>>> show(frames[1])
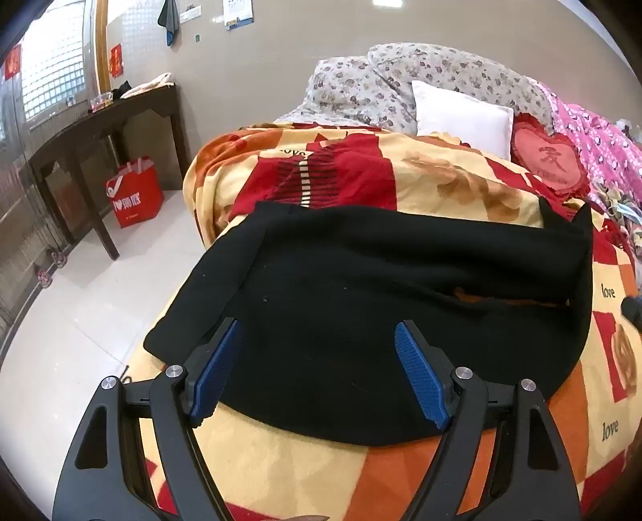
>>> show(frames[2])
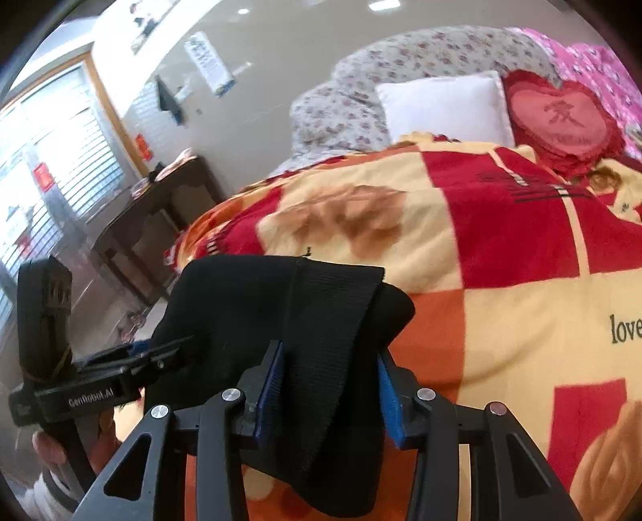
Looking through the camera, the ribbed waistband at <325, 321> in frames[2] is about twelve centimetres away.
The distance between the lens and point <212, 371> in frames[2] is fifteen centimetres.
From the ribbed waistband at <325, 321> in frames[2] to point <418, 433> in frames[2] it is seven centimetres.
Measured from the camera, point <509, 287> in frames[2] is eighteen centimetres away.
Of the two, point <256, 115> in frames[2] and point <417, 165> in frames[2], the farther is point <256, 115> in frames[2].
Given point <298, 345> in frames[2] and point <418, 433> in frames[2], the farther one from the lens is point <298, 345> in frames[2].
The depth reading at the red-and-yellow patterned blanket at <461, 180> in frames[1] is twenty-nine centimetres.
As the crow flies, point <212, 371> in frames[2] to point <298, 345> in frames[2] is eight centimetres.
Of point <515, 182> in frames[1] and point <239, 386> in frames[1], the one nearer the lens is point <239, 386> in frames[1].
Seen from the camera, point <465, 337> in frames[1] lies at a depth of sixteen centimetres.
